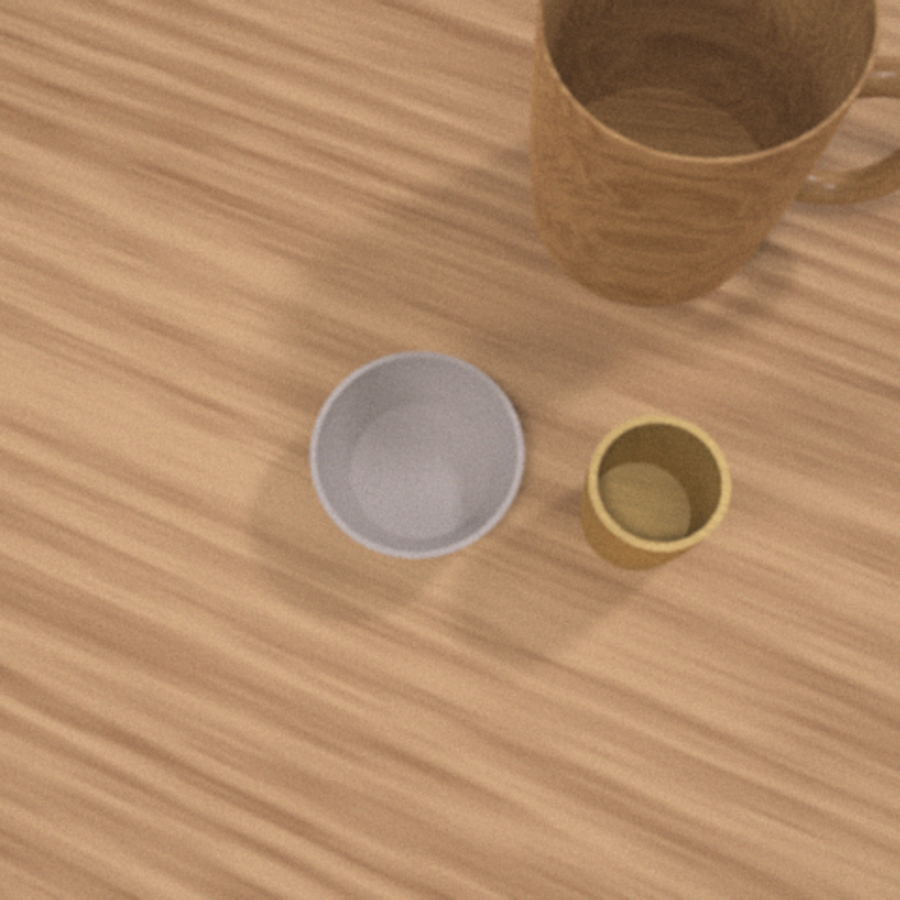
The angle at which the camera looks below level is 75°.
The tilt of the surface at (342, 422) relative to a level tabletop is 69°.
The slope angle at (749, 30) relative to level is 88°.
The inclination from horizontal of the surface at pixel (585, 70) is 87°.
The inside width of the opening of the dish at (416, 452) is 2 inches.
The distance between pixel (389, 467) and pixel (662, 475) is 3 inches.
